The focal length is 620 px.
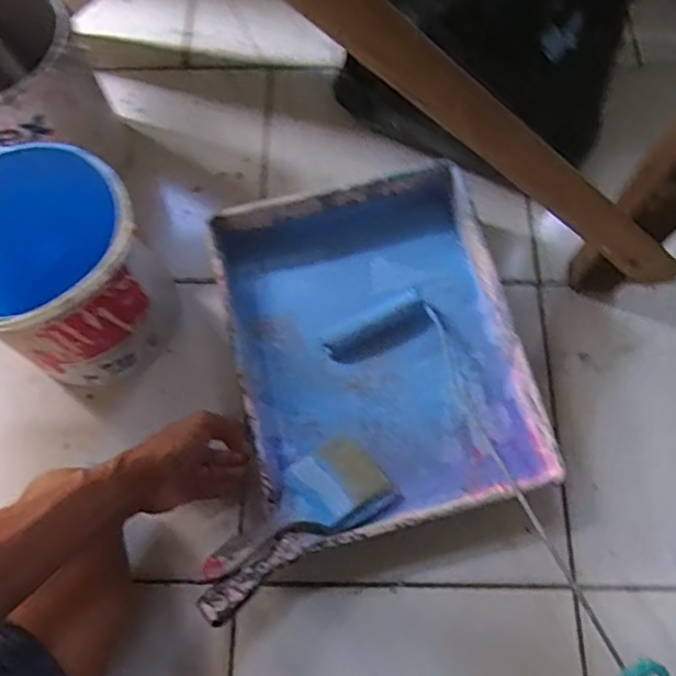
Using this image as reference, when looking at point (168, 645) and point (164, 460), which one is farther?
point (168, 645)

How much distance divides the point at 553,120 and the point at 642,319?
9.48 inches

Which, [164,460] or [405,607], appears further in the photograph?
[405,607]

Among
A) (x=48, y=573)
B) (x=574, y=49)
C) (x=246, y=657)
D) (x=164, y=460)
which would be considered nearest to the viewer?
(x=48, y=573)

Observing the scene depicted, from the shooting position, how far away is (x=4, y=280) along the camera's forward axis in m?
0.62

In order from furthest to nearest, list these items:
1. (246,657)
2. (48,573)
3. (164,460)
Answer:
1. (246,657)
2. (164,460)
3. (48,573)

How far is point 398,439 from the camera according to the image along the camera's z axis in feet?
2.02

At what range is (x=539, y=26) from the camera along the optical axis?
61.8 centimetres

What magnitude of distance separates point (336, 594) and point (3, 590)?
1.019 ft

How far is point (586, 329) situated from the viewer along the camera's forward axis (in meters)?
0.66

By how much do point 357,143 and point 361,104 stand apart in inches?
1.78

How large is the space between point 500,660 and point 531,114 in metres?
0.56

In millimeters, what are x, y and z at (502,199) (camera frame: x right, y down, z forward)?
(190, -161, 713)

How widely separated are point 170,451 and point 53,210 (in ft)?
0.97

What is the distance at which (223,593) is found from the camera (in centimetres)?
51.1

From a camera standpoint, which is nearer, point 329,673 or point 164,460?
point 164,460

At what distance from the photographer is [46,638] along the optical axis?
445 mm

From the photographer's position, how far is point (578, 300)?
67.1cm

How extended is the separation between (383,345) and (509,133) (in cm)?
26.6

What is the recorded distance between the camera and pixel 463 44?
601 mm

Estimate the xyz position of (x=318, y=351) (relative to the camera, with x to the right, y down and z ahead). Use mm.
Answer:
(-20, 14, 644)

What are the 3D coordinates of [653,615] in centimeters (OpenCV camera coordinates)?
(29.4, 25.8, 57.3)

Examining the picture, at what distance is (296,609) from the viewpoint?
22.82 inches
